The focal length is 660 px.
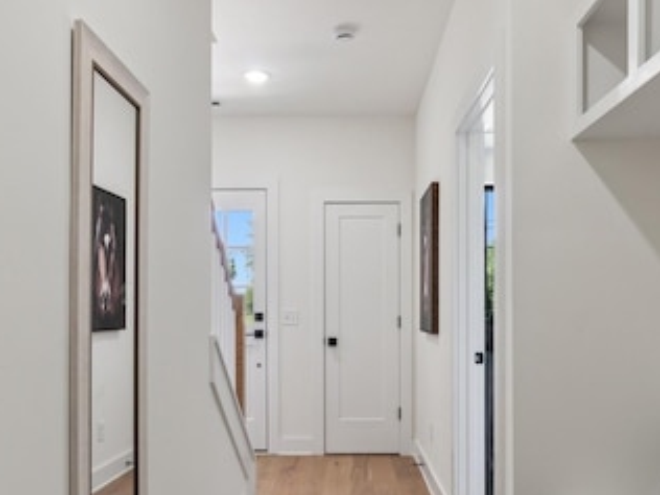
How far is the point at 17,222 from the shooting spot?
1124 millimetres

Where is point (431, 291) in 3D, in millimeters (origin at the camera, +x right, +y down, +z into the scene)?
(600, 267, 3905)

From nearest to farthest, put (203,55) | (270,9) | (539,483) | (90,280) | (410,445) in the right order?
1. (90,280)
2. (539,483)
3. (203,55)
4. (270,9)
5. (410,445)

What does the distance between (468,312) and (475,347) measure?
0.17 m

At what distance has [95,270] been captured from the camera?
1446mm

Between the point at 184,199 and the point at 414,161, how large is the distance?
116 inches

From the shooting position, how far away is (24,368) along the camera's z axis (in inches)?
44.2

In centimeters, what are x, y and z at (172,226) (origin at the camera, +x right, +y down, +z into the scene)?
(-51, -6, 218)

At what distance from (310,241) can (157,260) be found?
120 inches

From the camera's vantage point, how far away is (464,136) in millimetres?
3263

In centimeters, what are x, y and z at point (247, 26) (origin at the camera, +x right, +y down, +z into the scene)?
(-43, -114, 359)

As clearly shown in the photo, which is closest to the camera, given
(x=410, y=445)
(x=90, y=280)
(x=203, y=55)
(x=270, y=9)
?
(x=90, y=280)

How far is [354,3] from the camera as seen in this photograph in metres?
3.34

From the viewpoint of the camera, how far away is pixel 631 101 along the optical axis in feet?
5.59

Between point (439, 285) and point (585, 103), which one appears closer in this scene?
point (585, 103)

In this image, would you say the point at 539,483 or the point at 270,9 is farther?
the point at 270,9

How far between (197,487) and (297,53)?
257 centimetres

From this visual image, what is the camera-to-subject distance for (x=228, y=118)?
16.9ft

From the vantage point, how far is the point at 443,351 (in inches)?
139

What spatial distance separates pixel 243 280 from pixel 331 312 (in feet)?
2.33

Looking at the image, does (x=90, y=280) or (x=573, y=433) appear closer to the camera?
(x=90, y=280)

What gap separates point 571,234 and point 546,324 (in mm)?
286

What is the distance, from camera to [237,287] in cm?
505
